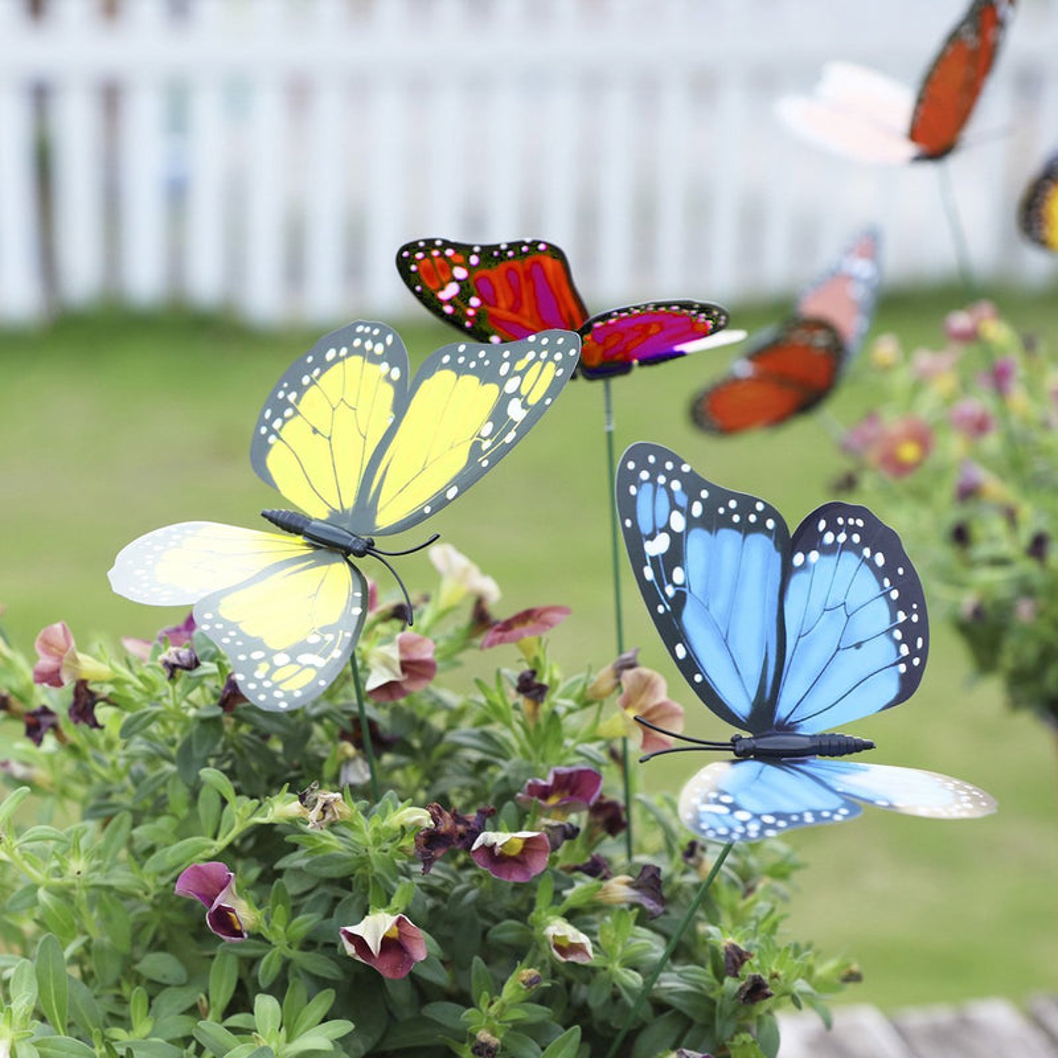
Question: How far into the scene is the garden stake wire at pixel <615, 575>, counting from the camera?
[A] 26.5 in
[B] 56.4 in
Answer: [A] 26.5 in

Question: Work out how far the yellow butterfly at pixel <344, 495> is from the camera's viewpoint.
[A] 25.2 in
[B] 42.7 in
[C] 72.6 in
[D] 14.8 in
Answer: [A] 25.2 in

Question: does the camera sit more than 10 in from the black butterfly antenna at pixel <683, 738>
[A] Yes
[B] No
Answer: [A] Yes

Question: What's the straight distance from the butterfly wing at pixel <706, 579> over to pixel <230, 550>?
[A] 2.4 in
[B] 5.0 in
[C] 10.4 in
Answer: [B] 5.0 in

Question: distance from camera to the butterfly wing at pixel <706, 579>?
[A] 52.4 in
[B] 24.1 in
Answer: [B] 24.1 in

Question: Let me check the distance from the blue butterfly at pixel <783, 650> to the garden stake wire at pixel <615, 575>.
[A] 0.9 in
[B] 1.6 in
[C] 5.3 in
[D] 2.9 in
Answer: [D] 2.9 in

